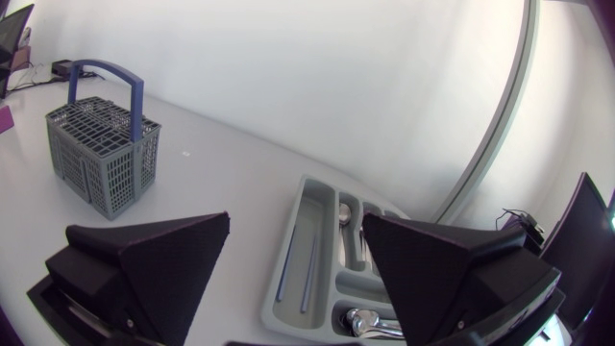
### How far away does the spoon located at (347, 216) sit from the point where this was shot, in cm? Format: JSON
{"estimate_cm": 48.9}

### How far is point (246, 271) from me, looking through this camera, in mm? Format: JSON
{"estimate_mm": 291}

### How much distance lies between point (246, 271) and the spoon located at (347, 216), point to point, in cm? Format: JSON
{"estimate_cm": 27.7}

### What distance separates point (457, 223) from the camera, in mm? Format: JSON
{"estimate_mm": 884}

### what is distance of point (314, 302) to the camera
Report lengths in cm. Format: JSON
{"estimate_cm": 27.6}

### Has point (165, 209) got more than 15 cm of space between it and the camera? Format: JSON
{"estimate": true}

